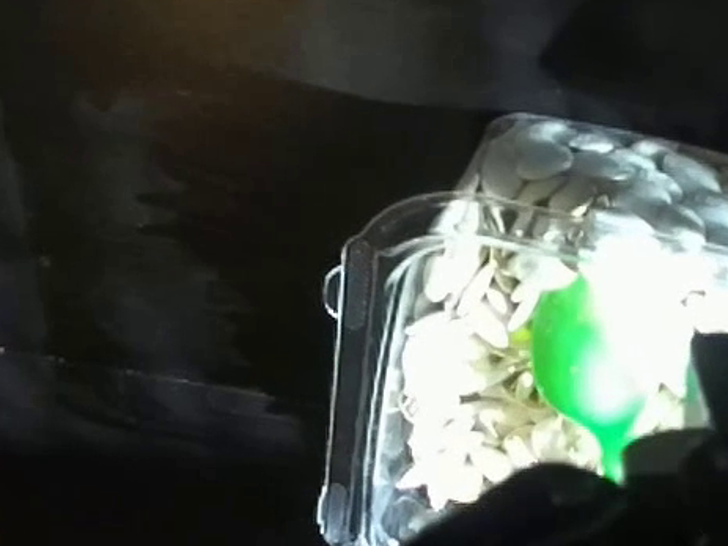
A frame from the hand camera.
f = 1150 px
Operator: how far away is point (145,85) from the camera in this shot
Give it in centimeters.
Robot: 34.5 cm
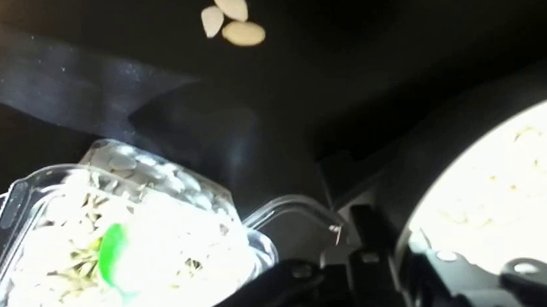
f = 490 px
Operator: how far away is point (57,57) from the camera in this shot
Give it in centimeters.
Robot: 26.4 cm
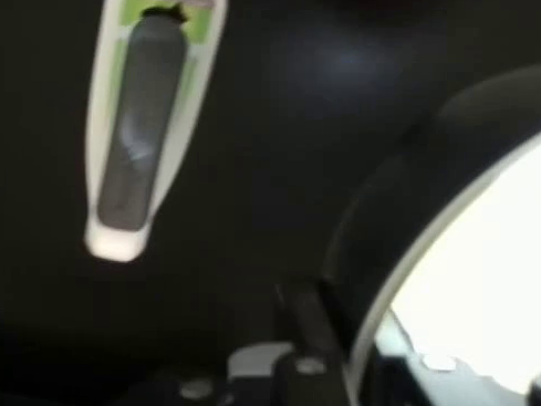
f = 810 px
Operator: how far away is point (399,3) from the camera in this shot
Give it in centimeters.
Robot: 30.2 cm
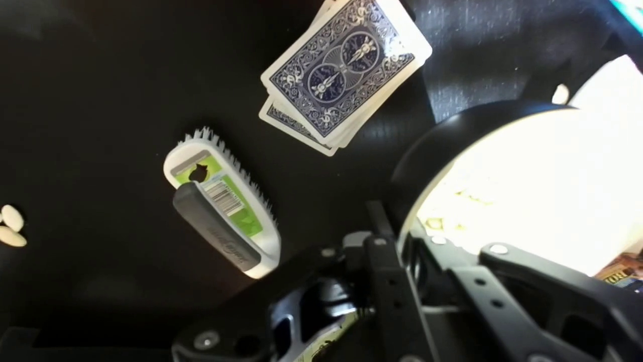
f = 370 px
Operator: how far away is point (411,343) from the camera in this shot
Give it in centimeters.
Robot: 7.4 cm
